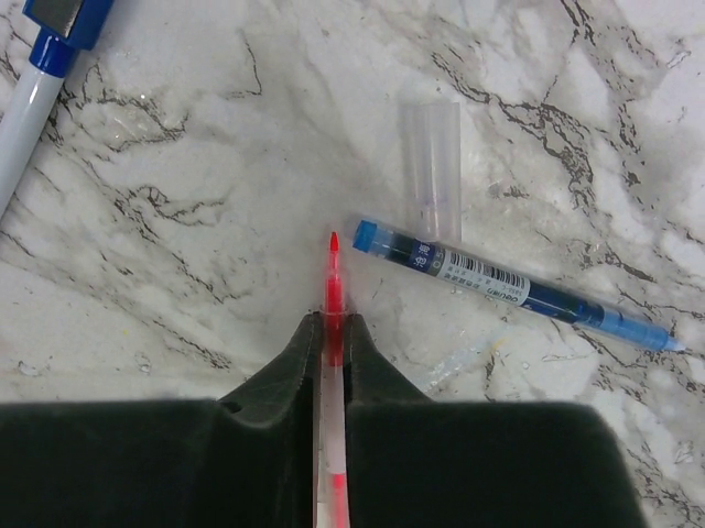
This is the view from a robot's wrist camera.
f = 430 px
width of the translucent pen cap? Tell me briefly. -> Somewhere near 0.6 inches.
Estimate depth: the blue pen located at 438,261. Tell me briefly. -> I'd estimate 5.3 inches.
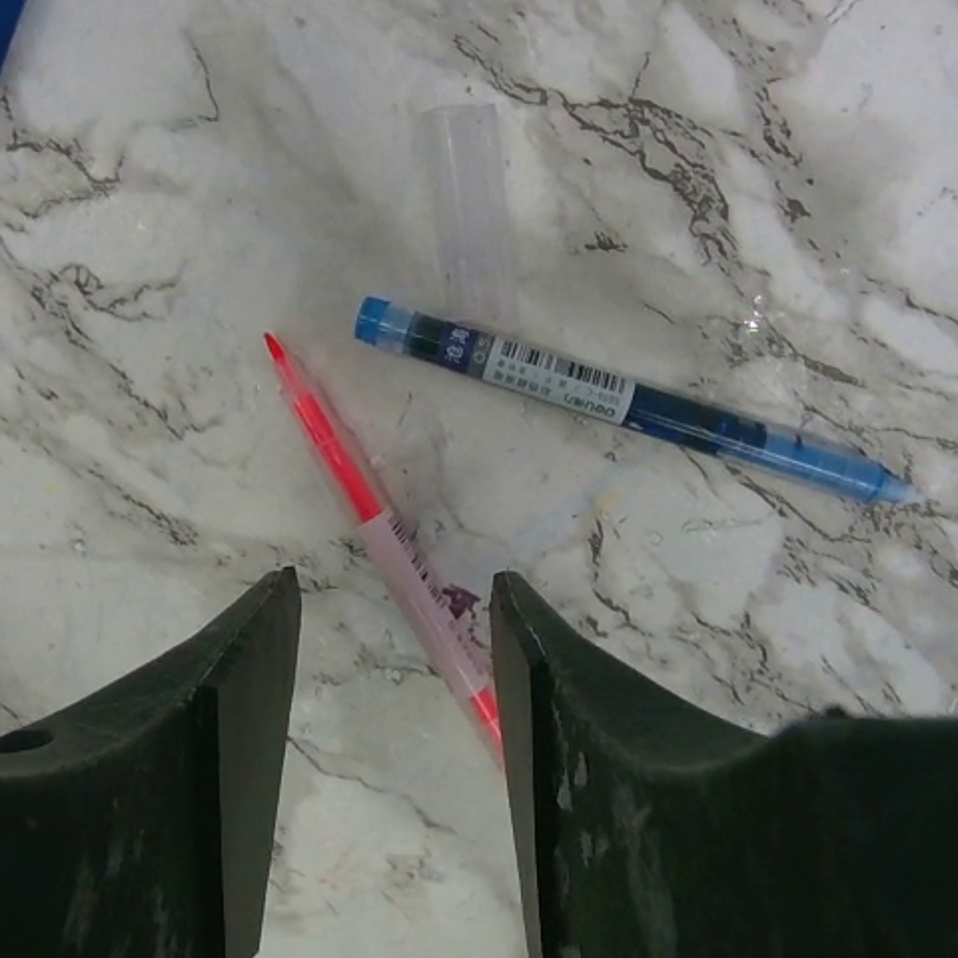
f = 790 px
Estimate depth: the blue pen located at 561,380. Tell me briefly. -> I'd estimate 6.2 inches.
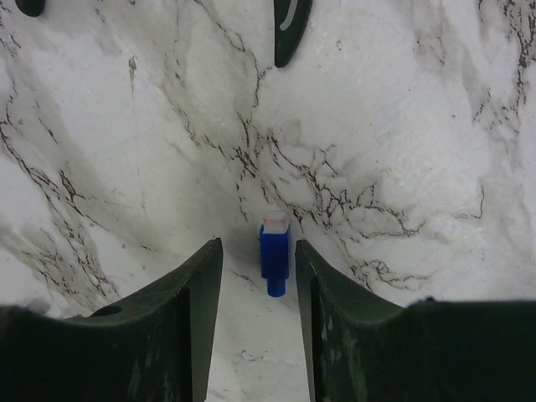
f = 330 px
Estimate depth: the blue pen cap located at 276,226. Tell me briefly. -> I'd estimate 5.8 inches.
